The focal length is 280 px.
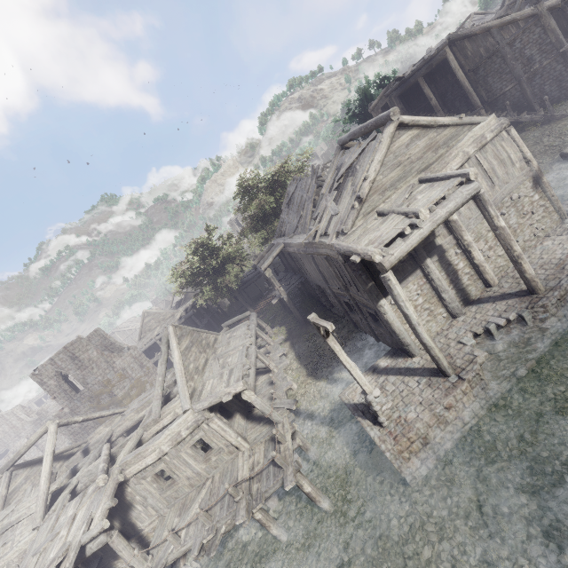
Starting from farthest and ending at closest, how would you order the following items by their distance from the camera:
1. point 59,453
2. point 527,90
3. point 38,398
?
point 38,398 → point 527,90 → point 59,453

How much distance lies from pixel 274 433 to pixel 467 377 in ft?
24.1

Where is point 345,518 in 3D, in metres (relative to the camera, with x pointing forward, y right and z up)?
(10.06, 2.19, -8.32)

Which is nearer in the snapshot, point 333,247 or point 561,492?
point 561,492

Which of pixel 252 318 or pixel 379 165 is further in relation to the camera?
pixel 252 318

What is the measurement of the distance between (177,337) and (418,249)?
1270cm

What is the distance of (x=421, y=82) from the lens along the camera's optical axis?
23.3 m

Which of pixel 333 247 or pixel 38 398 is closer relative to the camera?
pixel 333 247

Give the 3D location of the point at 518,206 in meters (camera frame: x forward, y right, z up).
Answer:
(12.84, 10.62, 3.51)

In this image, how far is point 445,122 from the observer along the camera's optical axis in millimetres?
11617

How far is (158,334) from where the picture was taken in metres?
41.4

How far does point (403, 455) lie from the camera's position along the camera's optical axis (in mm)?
9305

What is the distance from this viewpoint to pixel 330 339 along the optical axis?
964cm

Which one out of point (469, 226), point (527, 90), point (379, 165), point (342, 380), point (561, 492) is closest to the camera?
point (561, 492)

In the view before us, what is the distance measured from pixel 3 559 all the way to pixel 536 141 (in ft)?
129

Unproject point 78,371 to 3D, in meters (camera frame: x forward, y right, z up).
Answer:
(26.64, -19.27, -8.20)

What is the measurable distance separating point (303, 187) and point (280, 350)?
11622 mm

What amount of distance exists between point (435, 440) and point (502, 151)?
12243 mm

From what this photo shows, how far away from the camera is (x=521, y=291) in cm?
1127

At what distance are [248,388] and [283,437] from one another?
2.48 metres

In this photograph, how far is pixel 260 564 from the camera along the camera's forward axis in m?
10.7

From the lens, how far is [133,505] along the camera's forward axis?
42.6ft

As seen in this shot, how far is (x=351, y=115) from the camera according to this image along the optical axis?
33188mm
